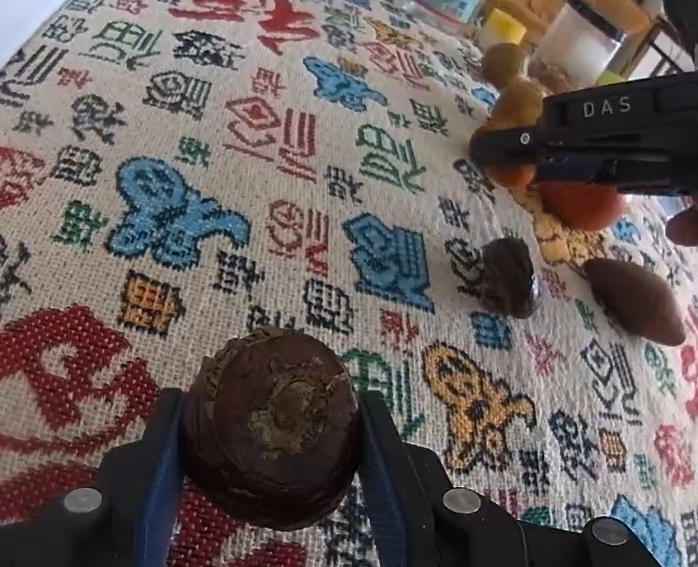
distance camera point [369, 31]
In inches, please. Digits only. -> 16.4
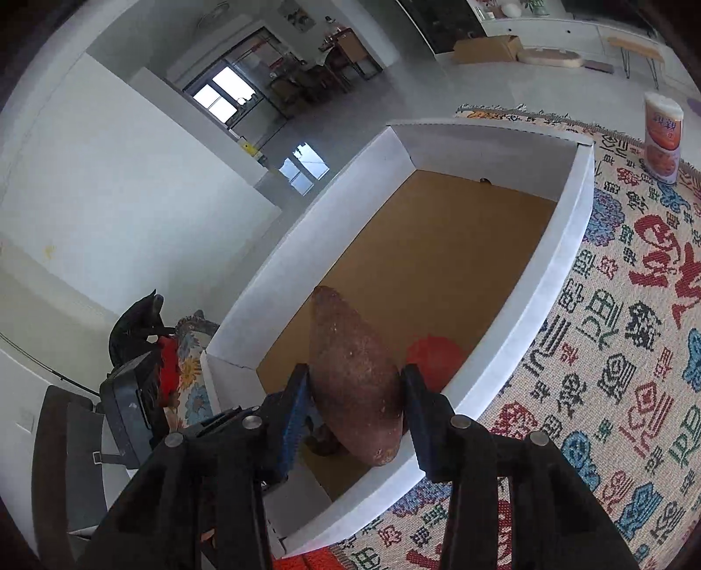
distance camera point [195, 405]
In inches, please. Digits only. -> 26.4
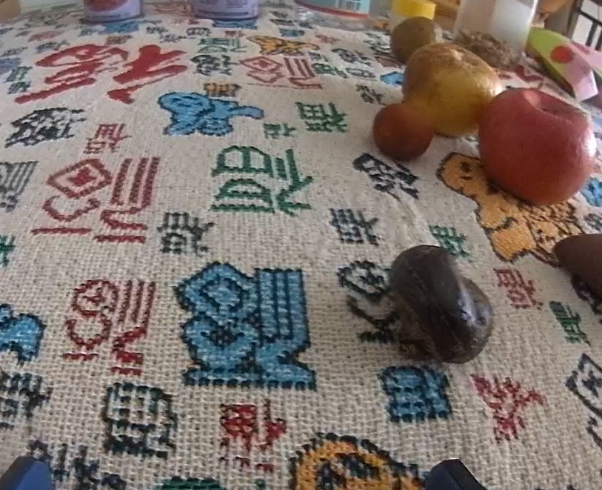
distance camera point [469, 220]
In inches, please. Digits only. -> 8.3
